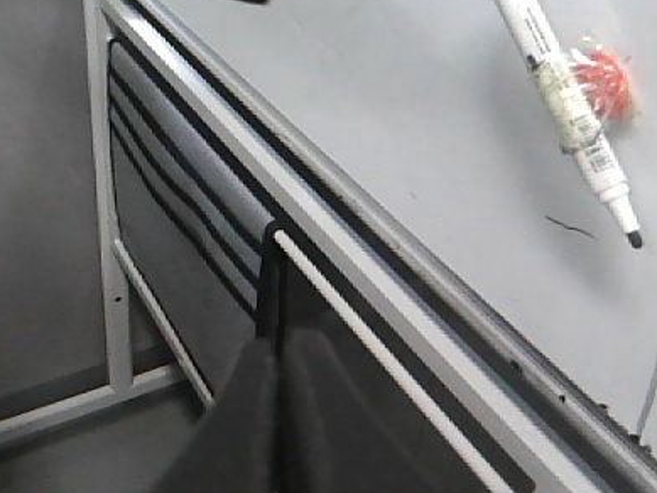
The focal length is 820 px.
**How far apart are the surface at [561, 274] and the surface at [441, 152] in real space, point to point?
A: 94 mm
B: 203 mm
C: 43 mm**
A

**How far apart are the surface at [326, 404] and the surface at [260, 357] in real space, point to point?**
15 mm.

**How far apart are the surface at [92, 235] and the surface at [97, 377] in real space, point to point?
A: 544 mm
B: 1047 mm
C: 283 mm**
C

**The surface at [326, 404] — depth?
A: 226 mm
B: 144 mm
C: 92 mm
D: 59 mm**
C

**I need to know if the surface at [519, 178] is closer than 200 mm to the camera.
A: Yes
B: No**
B

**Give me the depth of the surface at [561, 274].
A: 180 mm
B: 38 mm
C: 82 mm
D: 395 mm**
D

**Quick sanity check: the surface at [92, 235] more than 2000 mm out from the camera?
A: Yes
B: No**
B

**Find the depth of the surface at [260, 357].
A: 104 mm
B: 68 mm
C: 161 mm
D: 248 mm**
A

